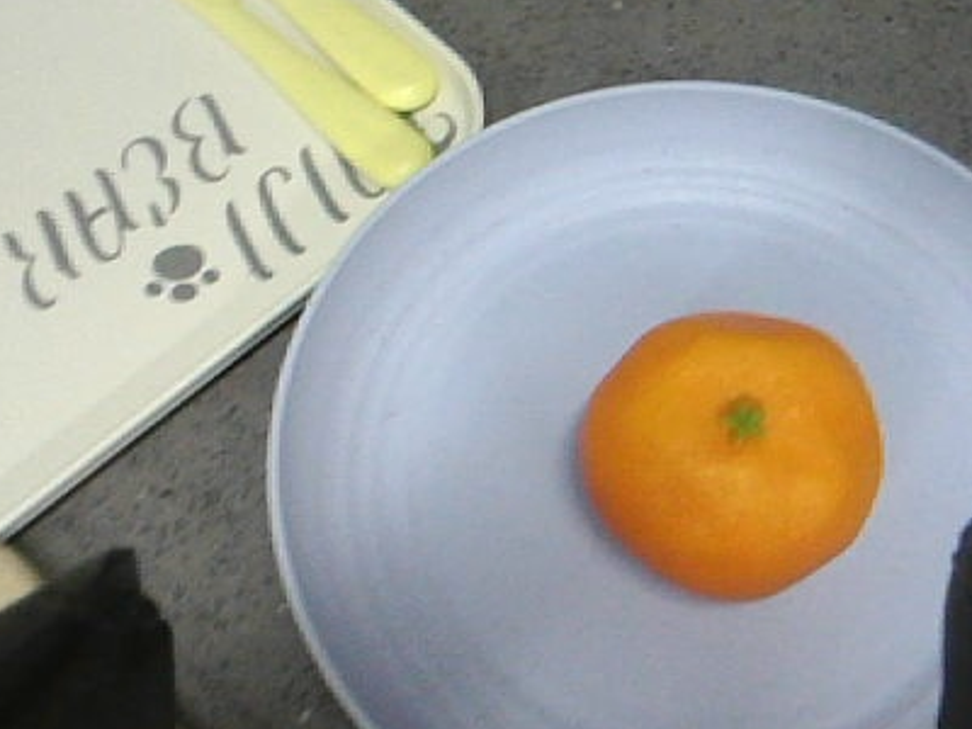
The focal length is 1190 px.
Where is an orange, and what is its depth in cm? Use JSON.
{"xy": [732, 450], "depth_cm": 26.7}
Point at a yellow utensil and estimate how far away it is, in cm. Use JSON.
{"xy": [358, 52], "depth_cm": 37.8}
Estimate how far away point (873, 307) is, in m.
0.35
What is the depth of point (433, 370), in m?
0.33
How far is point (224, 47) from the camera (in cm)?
38.5
